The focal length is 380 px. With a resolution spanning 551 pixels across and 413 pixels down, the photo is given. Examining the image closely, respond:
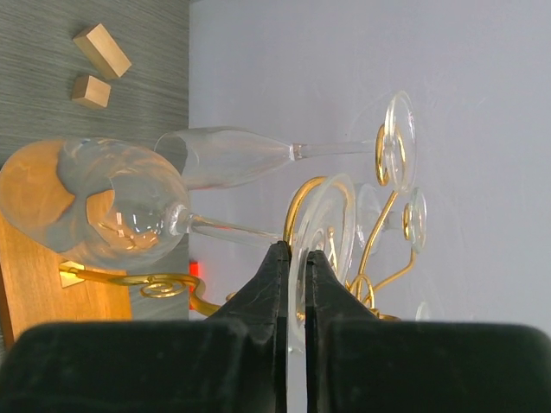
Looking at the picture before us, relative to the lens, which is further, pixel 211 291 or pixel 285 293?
pixel 211 291

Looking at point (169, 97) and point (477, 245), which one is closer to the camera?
point (477, 245)

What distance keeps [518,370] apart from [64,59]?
1.534ft

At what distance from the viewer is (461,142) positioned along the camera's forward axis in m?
0.406

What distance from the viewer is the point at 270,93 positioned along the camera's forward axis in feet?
1.708

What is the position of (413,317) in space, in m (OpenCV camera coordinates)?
(0.171, 0.137, 0.446)

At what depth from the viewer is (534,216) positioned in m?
0.373

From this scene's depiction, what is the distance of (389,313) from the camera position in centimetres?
46.1

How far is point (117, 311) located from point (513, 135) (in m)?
0.478

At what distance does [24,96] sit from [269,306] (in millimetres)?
389

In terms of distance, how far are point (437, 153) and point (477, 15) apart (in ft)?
0.504

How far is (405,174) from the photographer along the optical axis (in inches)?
9.53

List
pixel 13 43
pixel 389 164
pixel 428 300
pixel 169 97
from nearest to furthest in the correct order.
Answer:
1. pixel 389 164
2. pixel 13 43
3. pixel 428 300
4. pixel 169 97

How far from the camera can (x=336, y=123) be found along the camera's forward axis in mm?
479

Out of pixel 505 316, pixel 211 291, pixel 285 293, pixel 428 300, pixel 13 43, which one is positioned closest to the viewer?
pixel 285 293

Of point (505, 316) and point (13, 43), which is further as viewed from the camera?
point (505, 316)

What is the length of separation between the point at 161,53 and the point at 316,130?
22.8 cm

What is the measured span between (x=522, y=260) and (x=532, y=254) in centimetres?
1.2

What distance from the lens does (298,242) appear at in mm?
134

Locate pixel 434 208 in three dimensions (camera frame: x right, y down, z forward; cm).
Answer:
(18.7, 0.3, 42.5)

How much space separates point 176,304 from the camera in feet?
1.784

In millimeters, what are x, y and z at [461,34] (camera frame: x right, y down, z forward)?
(207, -191, 399)

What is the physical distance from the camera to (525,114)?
372 mm
